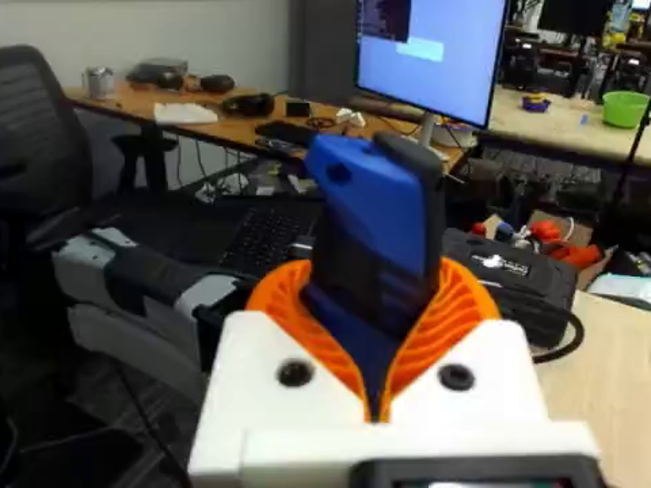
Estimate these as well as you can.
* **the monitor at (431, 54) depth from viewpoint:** 143.1 cm
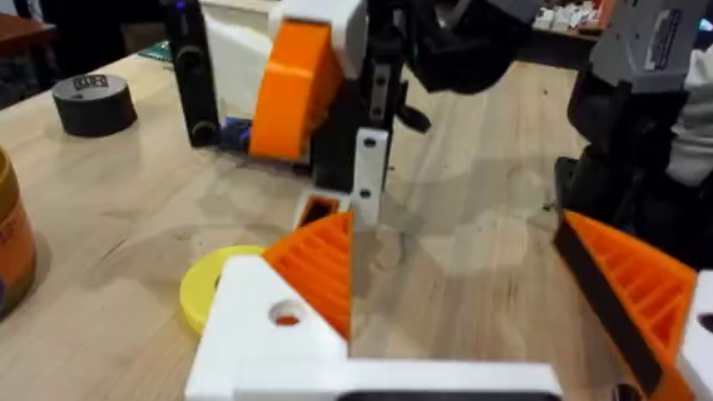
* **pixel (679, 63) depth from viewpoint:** 35.7 cm
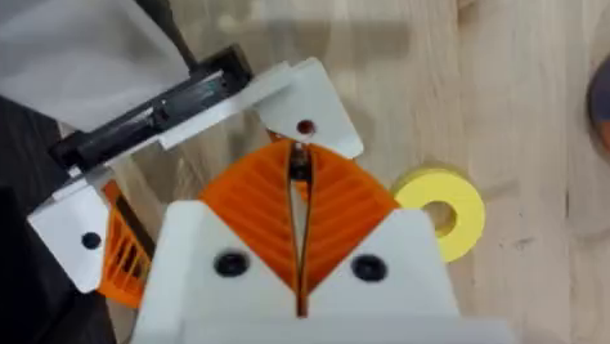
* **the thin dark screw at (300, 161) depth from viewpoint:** 18.3 cm
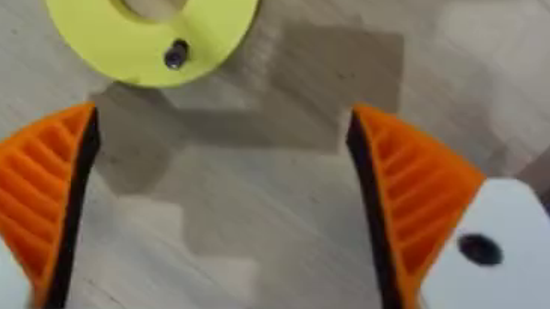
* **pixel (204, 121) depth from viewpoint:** 25.0 cm
